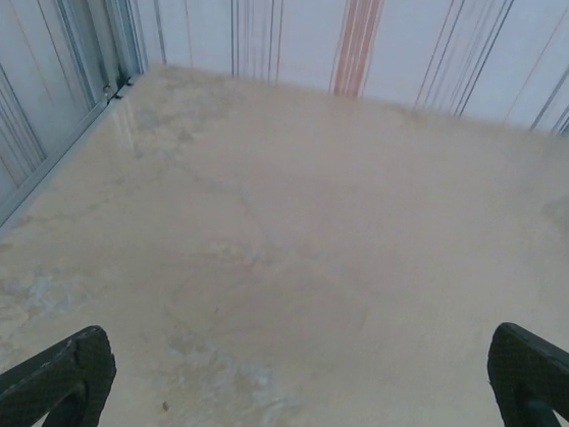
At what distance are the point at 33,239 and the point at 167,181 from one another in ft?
0.374

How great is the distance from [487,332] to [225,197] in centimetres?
23.4

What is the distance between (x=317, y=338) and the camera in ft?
0.894

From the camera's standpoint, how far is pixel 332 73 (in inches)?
18.33

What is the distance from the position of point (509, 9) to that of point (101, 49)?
446 millimetres

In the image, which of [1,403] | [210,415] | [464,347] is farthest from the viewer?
[464,347]

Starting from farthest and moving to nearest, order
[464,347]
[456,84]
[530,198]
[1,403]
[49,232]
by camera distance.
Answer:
[456,84] > [530,198] > [49,232] > [464,347] > [1,403]

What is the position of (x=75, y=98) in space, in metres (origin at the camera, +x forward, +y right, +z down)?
(0.444, -0.232, -0.129)

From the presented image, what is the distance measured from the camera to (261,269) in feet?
1.005

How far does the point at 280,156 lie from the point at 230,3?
0.184 metres

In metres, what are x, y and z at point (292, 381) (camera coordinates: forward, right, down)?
(0.253, 0.005, 0.106)

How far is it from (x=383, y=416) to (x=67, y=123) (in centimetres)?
42.1

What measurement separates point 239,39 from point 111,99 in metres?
0.168

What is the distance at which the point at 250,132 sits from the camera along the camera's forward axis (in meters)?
0.417

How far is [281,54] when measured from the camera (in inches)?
18.13

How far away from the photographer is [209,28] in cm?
45.3

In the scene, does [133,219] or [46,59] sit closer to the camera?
[133,219]

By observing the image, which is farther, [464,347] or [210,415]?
[464,347]

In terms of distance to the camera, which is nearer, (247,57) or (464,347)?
(464,347)

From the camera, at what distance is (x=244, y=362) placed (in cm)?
25.9

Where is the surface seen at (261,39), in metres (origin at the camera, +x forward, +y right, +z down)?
(0.452, -0.026, -0.200)

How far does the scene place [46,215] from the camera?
32.7 centimetres

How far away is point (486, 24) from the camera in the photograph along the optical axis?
0.397 meters
